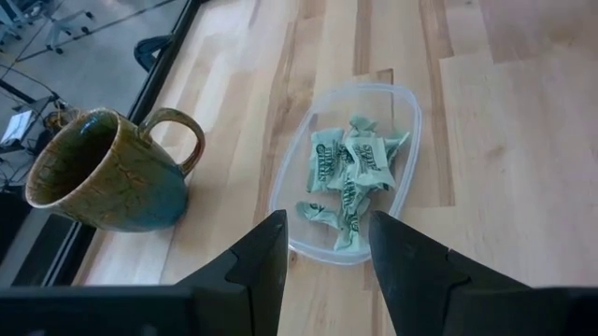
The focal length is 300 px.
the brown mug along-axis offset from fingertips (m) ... 0.125
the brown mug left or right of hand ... left
